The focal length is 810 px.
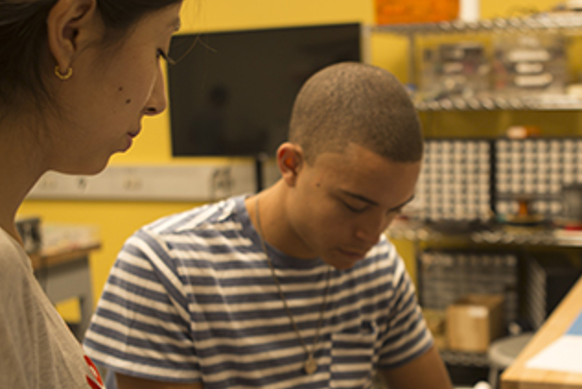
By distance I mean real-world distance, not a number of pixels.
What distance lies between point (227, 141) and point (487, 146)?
1274 millimetres

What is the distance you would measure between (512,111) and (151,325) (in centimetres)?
275

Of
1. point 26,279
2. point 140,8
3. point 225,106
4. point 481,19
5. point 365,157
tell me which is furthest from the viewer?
point 225,106

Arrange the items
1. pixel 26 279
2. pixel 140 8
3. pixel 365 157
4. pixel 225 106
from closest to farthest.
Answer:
pixel 26 279 < pixel 140 8 < pixel 365 157 < pixel 225 106

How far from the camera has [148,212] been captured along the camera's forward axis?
4.64 meters

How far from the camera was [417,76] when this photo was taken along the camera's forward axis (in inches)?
152

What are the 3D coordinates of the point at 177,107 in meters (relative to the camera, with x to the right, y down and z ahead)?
(-0.54, -0.42, 4.13)

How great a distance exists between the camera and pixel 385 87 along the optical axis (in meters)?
1.28

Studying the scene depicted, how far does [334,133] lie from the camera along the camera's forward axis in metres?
1.27

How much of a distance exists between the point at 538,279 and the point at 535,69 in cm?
90

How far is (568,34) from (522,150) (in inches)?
23.4

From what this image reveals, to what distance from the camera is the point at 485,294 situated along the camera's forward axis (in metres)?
3.58

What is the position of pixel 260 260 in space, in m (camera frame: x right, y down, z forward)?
(-0.05, 0.11, 1.34)

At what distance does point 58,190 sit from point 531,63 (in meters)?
2.82

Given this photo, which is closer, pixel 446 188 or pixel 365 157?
pixel 365 157

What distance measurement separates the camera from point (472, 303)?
3412mm

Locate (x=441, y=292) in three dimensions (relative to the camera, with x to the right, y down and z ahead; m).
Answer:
(0.69, 0.45, 3.68)

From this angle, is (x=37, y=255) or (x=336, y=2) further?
(x=336, y=2)

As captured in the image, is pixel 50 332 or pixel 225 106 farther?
pixel 225 106

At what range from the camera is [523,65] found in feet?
10.9

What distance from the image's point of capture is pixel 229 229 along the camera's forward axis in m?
1.36

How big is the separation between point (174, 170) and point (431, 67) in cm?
159

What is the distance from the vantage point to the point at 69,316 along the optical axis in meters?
4.61
